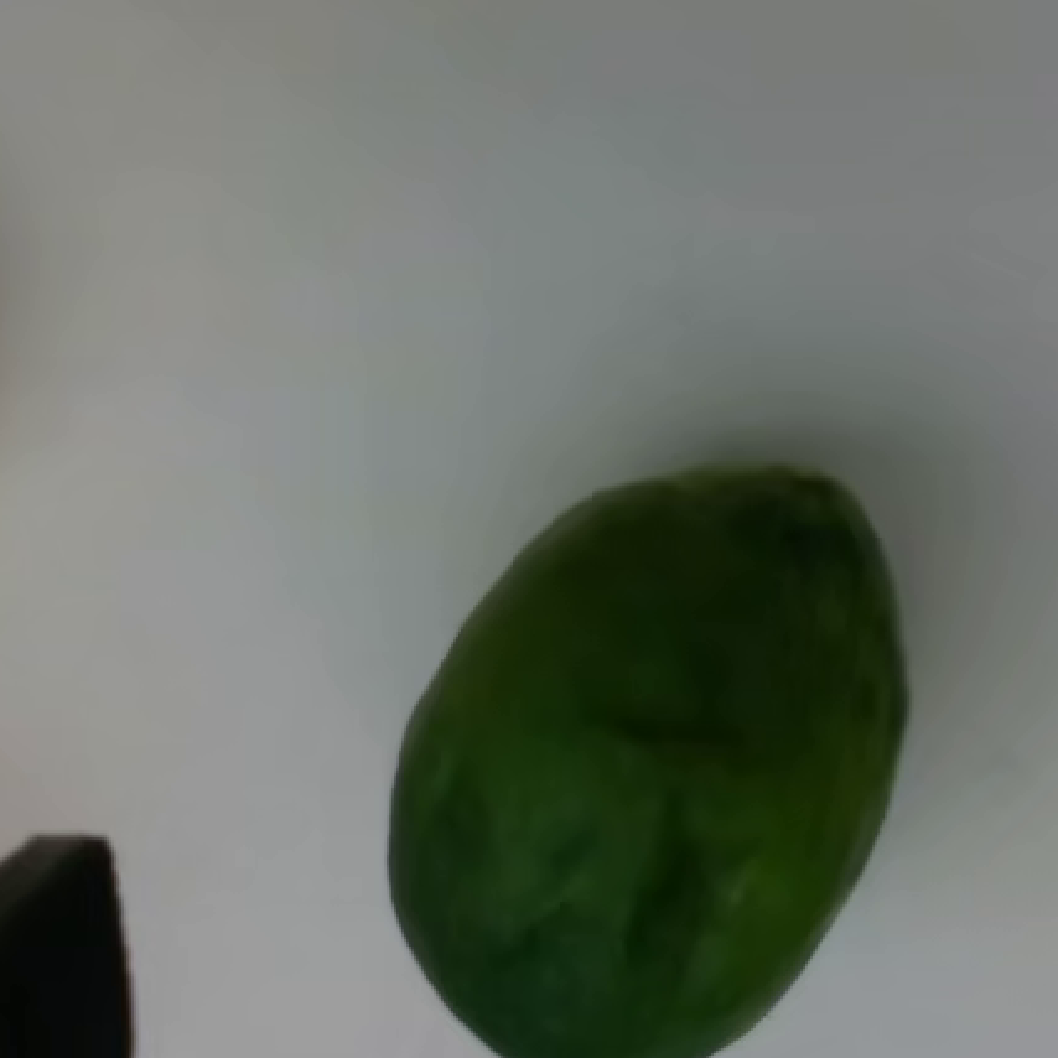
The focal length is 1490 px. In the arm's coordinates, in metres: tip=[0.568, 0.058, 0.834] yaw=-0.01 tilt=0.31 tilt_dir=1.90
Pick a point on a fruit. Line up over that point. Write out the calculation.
Fruit: at (650, 756)
Spot straight below the gripper: (673, 768)
Offset right in the picture ≈ -0.003 m
Offset up in the picture ≈ 0.001 m
Picture right, in the arm's axes = (cos(yaw), sin(yaw)) = (cos(-0.01), sin(-0.01)) = (1.000, -0.010)
Picture up, in the arm's axes = (-sin(yaw), cos(yaw)) = (0.010, 1.000)
Move = offset right × picture right + offset up × picture up = -0.003 × (1.000, -0.010) + 0.001 × (0.010, 1.000) = (-0.003, 0.001) m
Goal = tip + move = (0.568, 0.058) + (-0.003, 0.001) = (0.565, 0.059) m
Length of the move = √((-0.003)² + 0.001²) = 0.003 m
Lined up already (within 0.02 m)? 0.003 < 0.02, so yes
